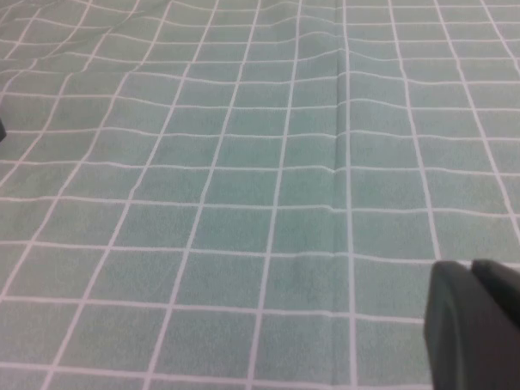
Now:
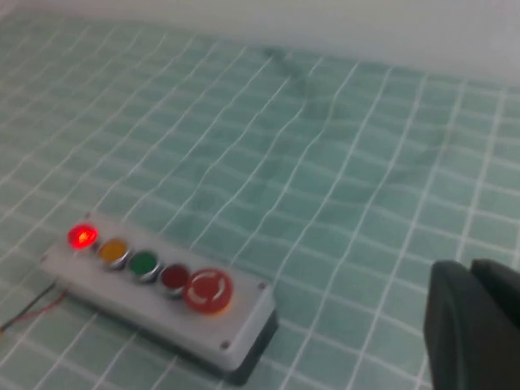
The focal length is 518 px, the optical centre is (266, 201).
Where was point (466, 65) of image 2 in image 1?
out of view
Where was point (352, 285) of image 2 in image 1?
[90, 83]
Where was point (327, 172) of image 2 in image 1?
[61, 25]
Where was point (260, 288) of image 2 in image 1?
out of view
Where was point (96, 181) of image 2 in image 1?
out of view
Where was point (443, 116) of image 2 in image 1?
out of view
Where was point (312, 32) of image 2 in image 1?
out of view
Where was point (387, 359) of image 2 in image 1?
[130, 123]
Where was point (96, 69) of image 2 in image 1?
out of view
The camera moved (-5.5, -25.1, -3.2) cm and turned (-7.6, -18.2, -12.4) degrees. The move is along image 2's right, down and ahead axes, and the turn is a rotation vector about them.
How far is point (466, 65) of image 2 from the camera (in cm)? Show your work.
In image 1: out of view, so can't triangulate
Depth by eye ≈ 67.3 cm
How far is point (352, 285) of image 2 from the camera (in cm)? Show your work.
In image 1: (90, 83)
Lens distortion: small
Corrected for the turn = (90, 83) rotated by (7.6, 18.2, 12.4) degrees = (292, -2)
Shift in y = -2 - 285 = -287 px
Pixels from centre = -2 - 201 = -203 px
Depth = (focal length * move down - pixels from centre * move ahead) / shift = (518 * (-25.1) - (-203) * (-3.2)) / (-287) = (-13001.8 - 649.6) / (-287) = -13651.4 / (-287) = 47.6 cm
